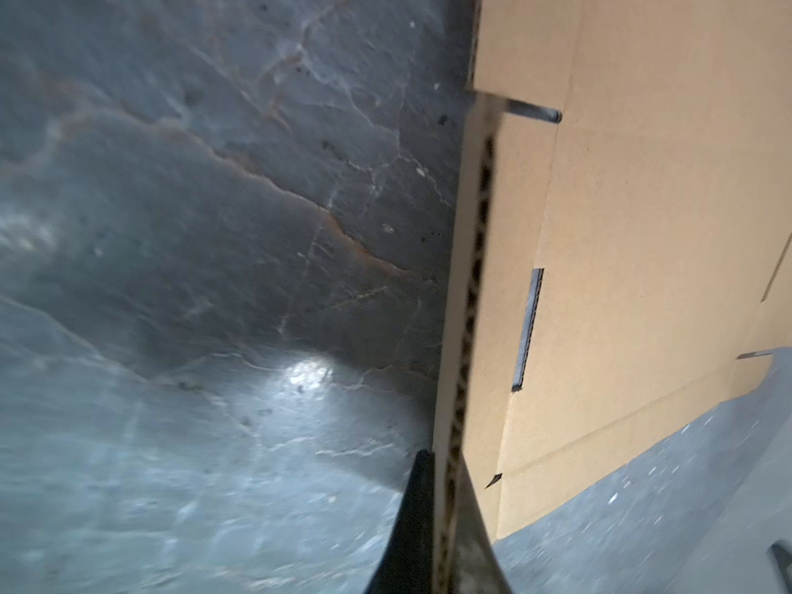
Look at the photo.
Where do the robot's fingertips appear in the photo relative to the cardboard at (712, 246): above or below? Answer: The robot's fingertips appear below the cardboard at (712, 246) in the photo.
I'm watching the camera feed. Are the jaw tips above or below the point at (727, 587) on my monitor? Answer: In the shot, the jaw tips are above the point at (727, 587).
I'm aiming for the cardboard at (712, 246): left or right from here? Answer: Easy: right.
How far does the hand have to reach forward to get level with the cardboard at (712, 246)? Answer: I'd say 10.9 cm.
